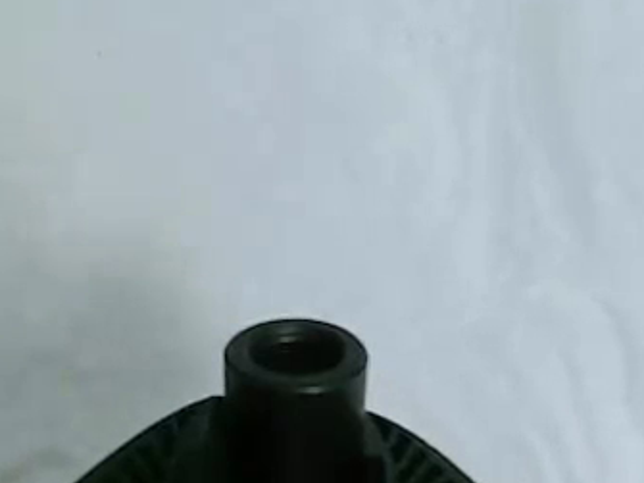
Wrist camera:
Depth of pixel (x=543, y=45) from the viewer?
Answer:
190 mm
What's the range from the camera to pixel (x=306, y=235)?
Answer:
188 mm
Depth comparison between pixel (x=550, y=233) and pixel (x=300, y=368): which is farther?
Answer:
Pixel (x=550, y=233)
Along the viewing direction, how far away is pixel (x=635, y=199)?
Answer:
184 mm
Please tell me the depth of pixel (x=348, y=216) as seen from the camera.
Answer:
188 mm
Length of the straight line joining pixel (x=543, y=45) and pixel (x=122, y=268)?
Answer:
103 mm
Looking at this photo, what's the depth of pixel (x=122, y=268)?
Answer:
190 mm
